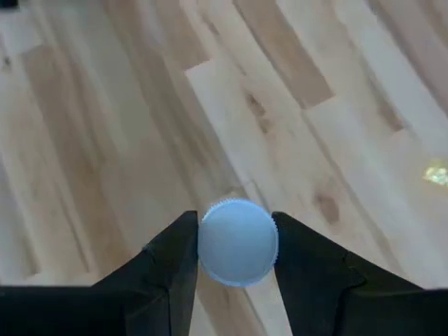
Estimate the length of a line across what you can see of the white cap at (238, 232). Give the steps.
Actual size ≈ 2.7 cm
Endpoints: (238, 198), (238, 287)
Apparent size = 287 − 198 = 89 px
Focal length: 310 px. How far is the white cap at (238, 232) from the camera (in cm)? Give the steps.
Depth = focal length × actual size ÷ apparent size = 310 × 2.7 ÷ 89 = 9.4 cm
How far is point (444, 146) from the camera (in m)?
0.308
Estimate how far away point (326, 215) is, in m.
0.303
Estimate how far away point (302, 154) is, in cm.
31.6
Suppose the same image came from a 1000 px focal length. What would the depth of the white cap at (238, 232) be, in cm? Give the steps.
Depth = focal length × actual size ÷ apparent size = 1000 × 2.7 ÷ 89 = 30.3 cm
